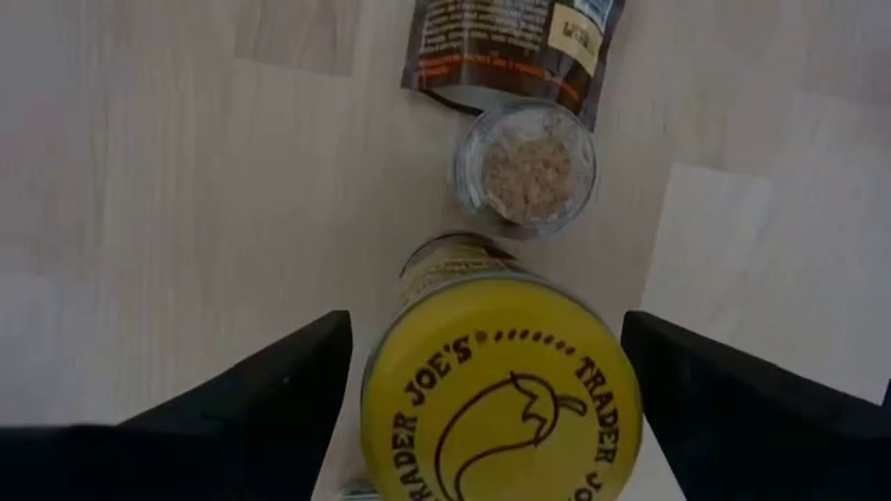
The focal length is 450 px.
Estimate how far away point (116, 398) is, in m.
0.179
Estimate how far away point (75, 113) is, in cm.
16.5
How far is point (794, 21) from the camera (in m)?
0.172
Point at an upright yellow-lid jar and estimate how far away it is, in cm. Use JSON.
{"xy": [490, 383], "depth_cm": 7.0}
